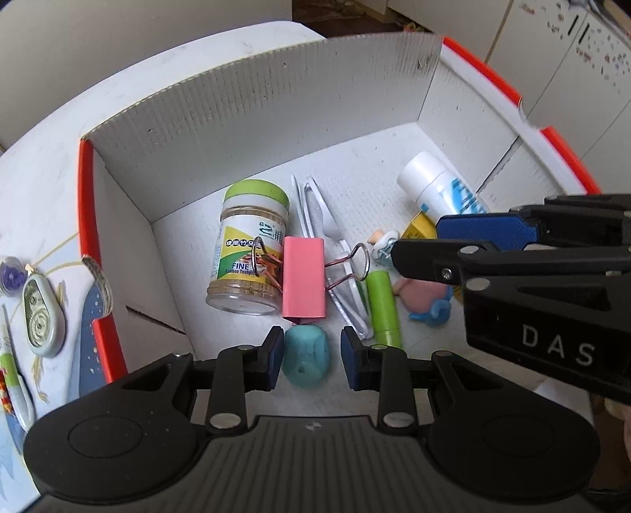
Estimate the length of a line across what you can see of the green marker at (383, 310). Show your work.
True size ≈ 1.6 cm
Edge pixels: (371, 312), (396, 308)
Size in pixels = √((396 − 371)² + (312 − 308)²) = 25 px
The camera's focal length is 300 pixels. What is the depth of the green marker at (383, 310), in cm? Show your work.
Distance from the camera = focal length × true size ÷ size in pixels = 300 × 1.6 ÷ 25 = 19.2 cm
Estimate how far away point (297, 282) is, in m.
0.170
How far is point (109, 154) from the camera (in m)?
0.141
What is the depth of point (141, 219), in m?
0.192
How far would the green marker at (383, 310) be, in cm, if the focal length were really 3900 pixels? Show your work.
Distance from the camera = focal length × true size ÷ size in pixels = 3900 × 1.6 ÷ 25 = 249.6 cm
